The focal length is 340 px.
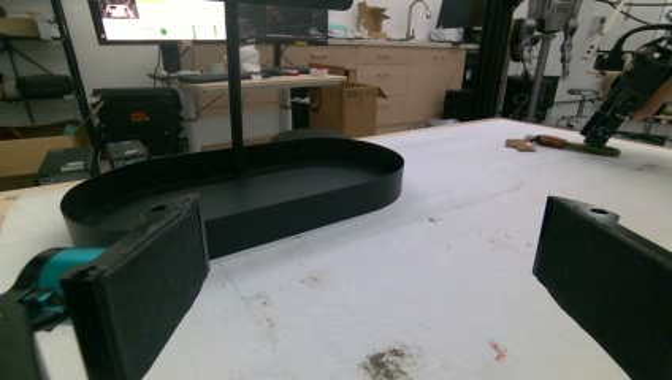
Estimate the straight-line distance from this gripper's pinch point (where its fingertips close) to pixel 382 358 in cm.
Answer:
8.7

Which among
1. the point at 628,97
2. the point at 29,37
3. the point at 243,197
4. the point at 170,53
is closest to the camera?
the point at 243,197

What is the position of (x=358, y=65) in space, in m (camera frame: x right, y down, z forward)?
(0.208, -1.055, 2.939)

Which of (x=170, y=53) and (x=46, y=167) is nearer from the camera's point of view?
(x=46, y=167)

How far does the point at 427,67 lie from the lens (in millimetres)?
3327

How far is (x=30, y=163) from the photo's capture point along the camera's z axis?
1.892 metres

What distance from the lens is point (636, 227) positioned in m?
0.286

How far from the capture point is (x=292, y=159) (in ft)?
1.354

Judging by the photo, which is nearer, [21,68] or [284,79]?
[284,79]

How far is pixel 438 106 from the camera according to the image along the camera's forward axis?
3.597 metres

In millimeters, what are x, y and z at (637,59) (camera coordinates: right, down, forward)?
(380, -162, 428)

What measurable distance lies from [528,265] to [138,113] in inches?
107.63

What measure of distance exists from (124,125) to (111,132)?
9.6cm

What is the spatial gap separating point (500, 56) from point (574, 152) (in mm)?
1109

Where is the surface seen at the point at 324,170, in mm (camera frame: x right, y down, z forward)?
(-12, -22, 402)

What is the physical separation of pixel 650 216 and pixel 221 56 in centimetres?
199.1

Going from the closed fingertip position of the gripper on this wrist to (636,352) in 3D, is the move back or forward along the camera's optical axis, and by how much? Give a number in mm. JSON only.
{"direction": "back", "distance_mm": 49}

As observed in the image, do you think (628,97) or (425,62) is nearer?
(628,97)

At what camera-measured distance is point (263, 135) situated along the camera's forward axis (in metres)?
2.112

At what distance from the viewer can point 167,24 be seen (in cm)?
147.1

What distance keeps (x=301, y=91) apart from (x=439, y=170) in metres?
2.259

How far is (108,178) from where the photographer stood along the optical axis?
30.0 centimetres

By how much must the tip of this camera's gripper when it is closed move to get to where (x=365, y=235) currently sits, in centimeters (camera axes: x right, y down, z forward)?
(1.3, 2.9, 15.4)

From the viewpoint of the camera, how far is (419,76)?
10.884 feet

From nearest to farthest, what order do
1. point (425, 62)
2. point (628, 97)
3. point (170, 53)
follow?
point (628, 97) < point (170, 53) < point (425, 62)

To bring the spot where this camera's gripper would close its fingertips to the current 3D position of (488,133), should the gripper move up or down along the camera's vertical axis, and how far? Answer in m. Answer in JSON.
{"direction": "up", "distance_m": 0.103}

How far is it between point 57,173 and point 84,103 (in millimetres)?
1428
